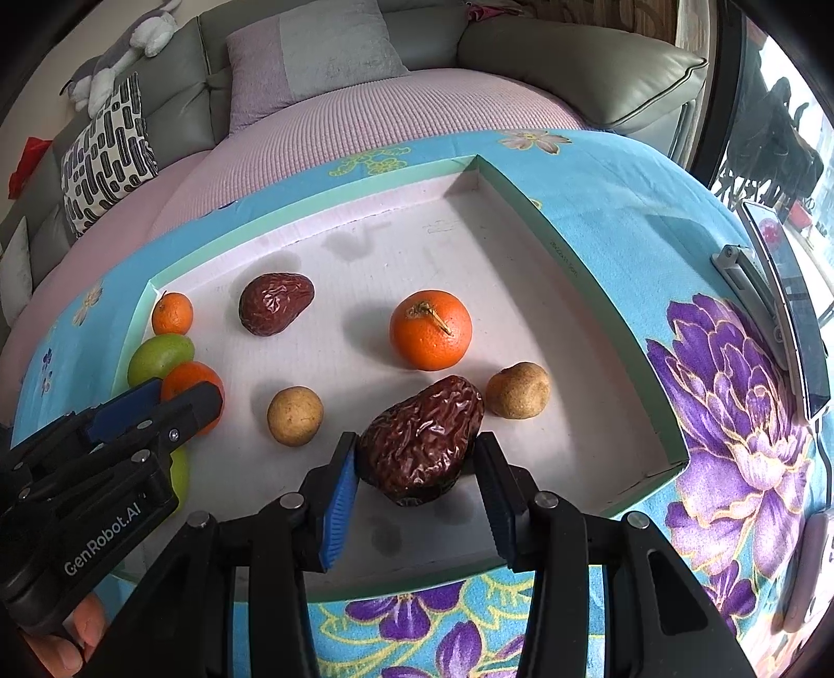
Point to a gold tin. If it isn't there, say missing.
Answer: missing
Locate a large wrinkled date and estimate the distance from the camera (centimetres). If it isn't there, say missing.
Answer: (x=423, y=437), 10.4 cm
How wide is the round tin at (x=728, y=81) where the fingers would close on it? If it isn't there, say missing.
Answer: missing
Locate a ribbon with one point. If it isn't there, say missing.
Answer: missing
